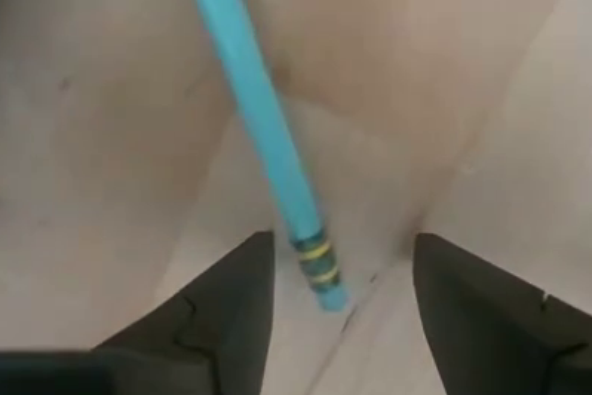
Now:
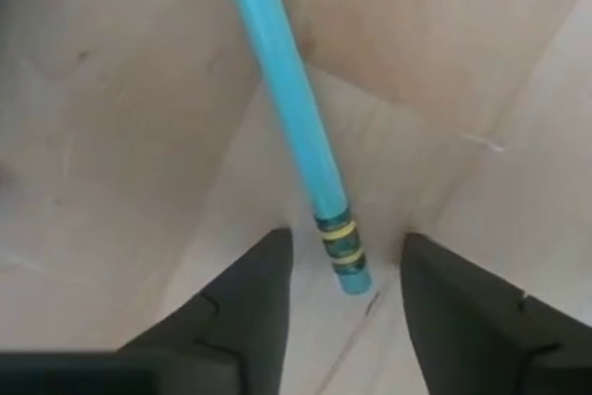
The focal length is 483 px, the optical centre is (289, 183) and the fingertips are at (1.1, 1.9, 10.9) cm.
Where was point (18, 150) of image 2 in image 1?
[3, 172]
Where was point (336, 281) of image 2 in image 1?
[313, 297]
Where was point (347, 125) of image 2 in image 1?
[321, 150]
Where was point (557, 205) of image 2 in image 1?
[521, 226]
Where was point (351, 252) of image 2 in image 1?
[326, 270]
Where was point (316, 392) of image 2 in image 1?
out of view
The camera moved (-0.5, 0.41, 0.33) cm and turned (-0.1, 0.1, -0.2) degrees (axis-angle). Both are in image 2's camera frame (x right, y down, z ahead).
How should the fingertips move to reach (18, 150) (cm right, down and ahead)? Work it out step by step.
Same point in image 1: (3, 172)
Lens distortion: small
Corrected for the turn = (3, 172) rotated by (0.1, -0.1, 0.2) degrees = (2, 170)
Shift in y = 170 - 150 = 20 px
Pixels from centre = 170 - 183 = -13 px
Depth = (focal length · move down - pixels from centre · move ahead) / shift = (483 · 0.41 - (-13) · 0.33) / 20 = (198.03 - (-4.29)) / 20 = 202.32 / 20 = 10.1 cm
Right of the camera = (x - centre x) · depth / focal length = (18 - 289) · 10.1 / 483 = -5.7 cm
Down from the camera = (y - centre y) · depth / focal length = (150 - 183) · 10.1 / 483 = -0.7 cm
From the fingertips = (right, down, depth) - fingertips = (-5.7, -0.7, 10.1) - (1.1, 1.9, 10.9) = (-6.8, -2.6, -0.8) cm
Between the fingers? no
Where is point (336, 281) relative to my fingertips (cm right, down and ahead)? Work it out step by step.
Same point in image 1: (313, 297)
Lens distortion: small
Corrected for the turn = (313, 297) rotated by (0.1, -0.1, 0.2) degrees = (312, 296)
Shift in x = 312 - 336 = -24 px
Pixels from centre = 312 - 289 = 23 px
Depth = (focal length · move right - pixels from centre · move ahead) / shift = (483 · (-0.5) - 23 · 0.33) / (-24) = (-241.5 - 7.59) / (-24) = -249.09 / (-24) = 10.4 cm
Right of the camera = (x - centre x) · depth / focal length = (336 - 289) · 10.4 / 483 = 1.0 cm
Down from the camera = (y - centre y) · depth / focal length = (281 - 183) · 10.4 / 483 = 2.1 cm
From the fingertips = (right, down, depth) - fingertips = (1.0, 2.1, 10.4) - (1.1, 1.9, 10.9) = (-0.1, 0.2, -0.5) cm
Between the fingers? yes
